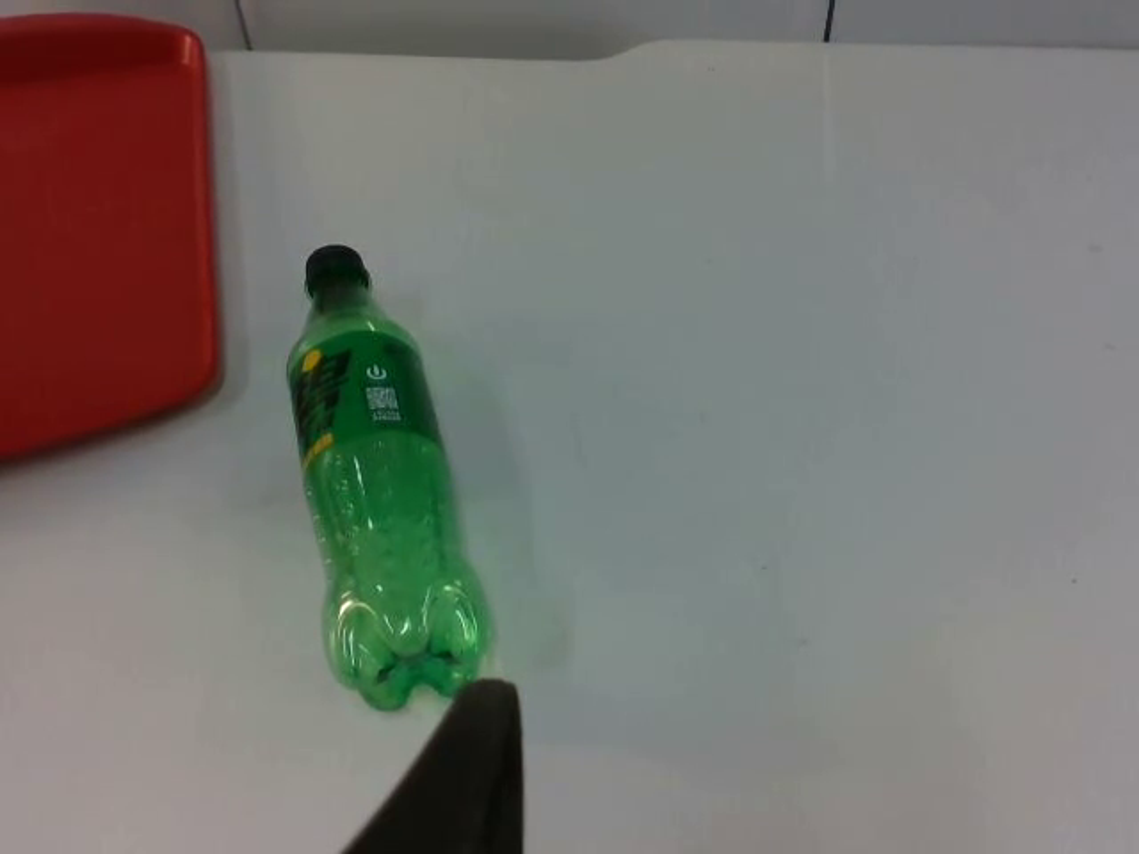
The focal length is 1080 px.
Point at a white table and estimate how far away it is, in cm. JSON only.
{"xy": [801, 447], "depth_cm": 50.6}
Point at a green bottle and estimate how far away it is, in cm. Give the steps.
Pixel: (378, 483)
Endpoints: (305, 487), (449, 463)
Apparent span = sqrt((449 - 305)^2 + (487 - 463)^2) = 146 px
Actual span: about 5.9 cm
Depth = focal length * actual span / apparent span = 1080 * 5.9 / 146 = 43.6 cm
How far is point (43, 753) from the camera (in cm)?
42.1
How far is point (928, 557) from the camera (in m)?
0.466
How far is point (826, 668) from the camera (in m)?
0.435
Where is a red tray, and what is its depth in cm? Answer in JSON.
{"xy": [98, 214], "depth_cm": 62.4}
